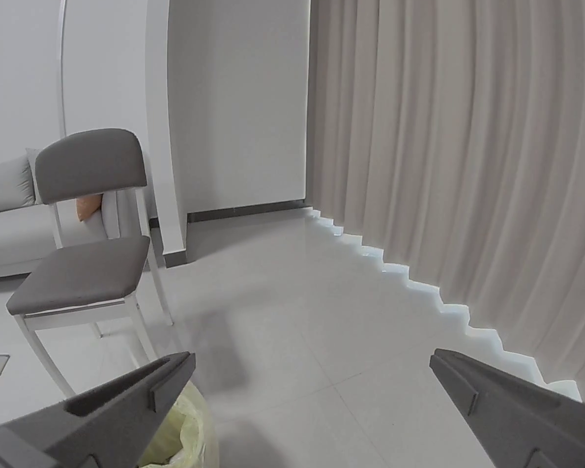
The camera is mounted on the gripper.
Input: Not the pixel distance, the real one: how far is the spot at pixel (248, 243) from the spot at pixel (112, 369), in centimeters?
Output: 116cm
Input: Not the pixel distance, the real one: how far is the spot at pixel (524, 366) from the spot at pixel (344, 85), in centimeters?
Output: 184cm
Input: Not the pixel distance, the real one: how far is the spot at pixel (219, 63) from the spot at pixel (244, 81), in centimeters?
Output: 25cm
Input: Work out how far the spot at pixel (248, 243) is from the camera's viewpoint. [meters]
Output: 1.78m
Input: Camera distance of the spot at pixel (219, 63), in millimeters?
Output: 1767mm
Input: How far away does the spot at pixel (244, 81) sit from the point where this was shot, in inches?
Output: 74in
